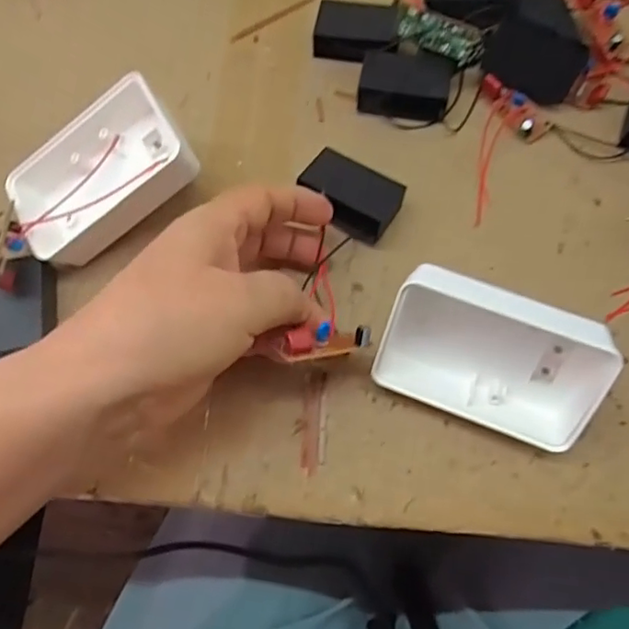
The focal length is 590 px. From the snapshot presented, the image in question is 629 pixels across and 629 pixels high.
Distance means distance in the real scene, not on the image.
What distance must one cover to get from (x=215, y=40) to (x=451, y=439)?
26.8cm

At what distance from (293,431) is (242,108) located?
0.186 metres

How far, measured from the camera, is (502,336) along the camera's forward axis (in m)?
0.256

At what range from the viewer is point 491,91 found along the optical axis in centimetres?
32.4

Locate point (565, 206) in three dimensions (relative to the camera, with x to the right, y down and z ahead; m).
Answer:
(0.131, -0.057, 0.308)

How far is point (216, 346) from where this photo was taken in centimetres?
20.9

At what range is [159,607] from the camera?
416 mm

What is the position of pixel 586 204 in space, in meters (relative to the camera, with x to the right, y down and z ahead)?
(0.143, -0.058, 0.309)

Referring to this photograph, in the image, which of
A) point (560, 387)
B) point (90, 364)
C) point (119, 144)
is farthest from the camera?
point (119, 144)

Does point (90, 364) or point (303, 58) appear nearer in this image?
point (90, 364)

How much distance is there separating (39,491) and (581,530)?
220 millimetres

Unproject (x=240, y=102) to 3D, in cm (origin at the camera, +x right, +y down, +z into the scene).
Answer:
(-4.2, -12.2, 33.8)

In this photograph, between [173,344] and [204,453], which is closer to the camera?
[173,344]

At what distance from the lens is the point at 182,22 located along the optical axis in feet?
1.189

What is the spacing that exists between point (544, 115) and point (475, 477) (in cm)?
19.8

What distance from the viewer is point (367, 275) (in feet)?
0.979

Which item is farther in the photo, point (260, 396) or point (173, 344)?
point (260, 396)

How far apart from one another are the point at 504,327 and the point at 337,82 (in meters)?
0.177

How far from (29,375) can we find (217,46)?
0.244 m

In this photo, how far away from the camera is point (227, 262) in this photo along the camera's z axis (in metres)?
0.230

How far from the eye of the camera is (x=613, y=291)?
293 millimetres

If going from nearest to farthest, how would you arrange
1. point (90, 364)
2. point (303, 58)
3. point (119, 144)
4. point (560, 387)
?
point (90, 364) < point (560, 387) < point (119, 144) < point (303, 58)

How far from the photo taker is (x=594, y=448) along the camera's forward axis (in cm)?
26.4
